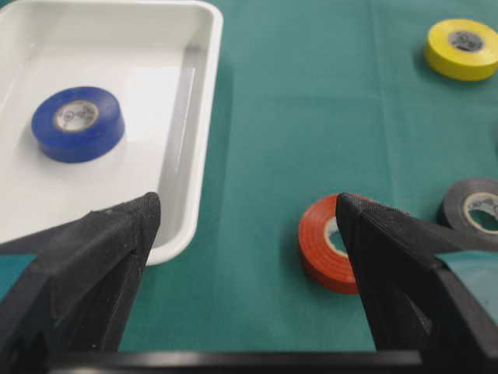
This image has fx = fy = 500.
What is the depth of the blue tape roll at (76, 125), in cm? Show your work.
Actual span ≈ 7.3 cm
Edges: (35, 135), (121, 113)
Span in the image = sqrt((121 - 35)^2 + (135 - 113)^2) = 89 px
Distance = focal length * actual span / span in the image = 500 * 7.3 / 89 = 41.0 cm
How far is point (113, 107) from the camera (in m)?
0.432
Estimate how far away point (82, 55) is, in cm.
50.9
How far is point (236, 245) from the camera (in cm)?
37.3
